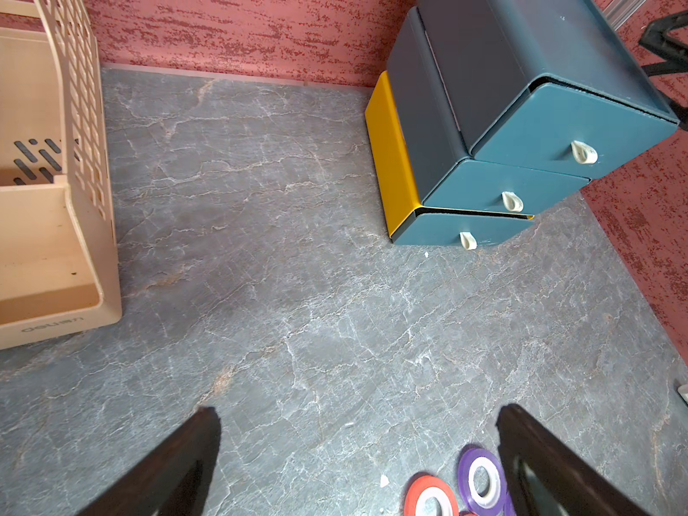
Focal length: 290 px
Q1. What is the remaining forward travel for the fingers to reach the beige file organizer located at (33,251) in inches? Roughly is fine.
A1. 5 in.

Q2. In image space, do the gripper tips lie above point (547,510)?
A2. Yep.

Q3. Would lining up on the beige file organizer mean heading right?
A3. Nope.

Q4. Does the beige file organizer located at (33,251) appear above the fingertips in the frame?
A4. Yep.

